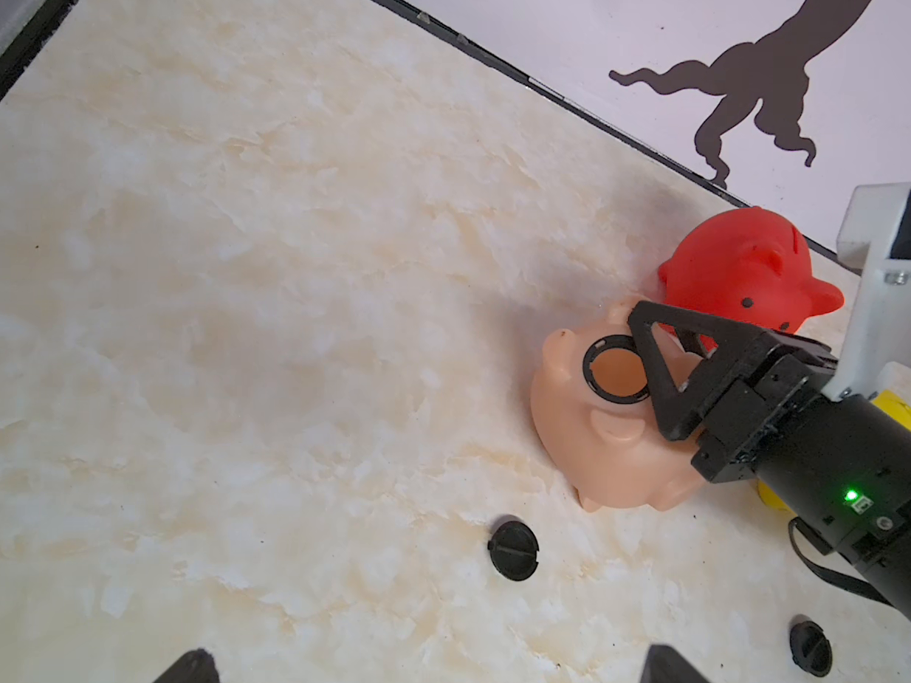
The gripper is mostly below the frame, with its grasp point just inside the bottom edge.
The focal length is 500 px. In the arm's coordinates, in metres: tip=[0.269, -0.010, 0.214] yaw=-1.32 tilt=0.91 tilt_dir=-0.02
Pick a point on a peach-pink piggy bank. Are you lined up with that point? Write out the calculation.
Peach-pink piggy bank: pixel (593, 433)
Spot straight below the gripper: (301, 638)
Error right in the picture ≈ 0.156 m
Error up in the picture ≈ 0.107 m
Picture right, in the arm's axes = (cos(yaw), sin(yaw)) = (cos(-1.32), sin(-1.32)) = (0.248, -0.969)
Picture up, in the arm's axes = (-sin(yaw), cos(yaw)) = (0.969, 0.248)
Move = error right × picture right + error up × picture up = 0.156 × (0.248, -0.969) + 0.107 × (0.969, 0.248) = (0.142, -0.125) m
New position = tip + move = (0.269, -0.010) + (0.142, -0.125) = (0.411, -0.135) m
Distance to move = √(0.142² + (-0.125)²) = 0.189 m
Lined up (within 0.02 m)? 0.189 ≥ 0.02, so no
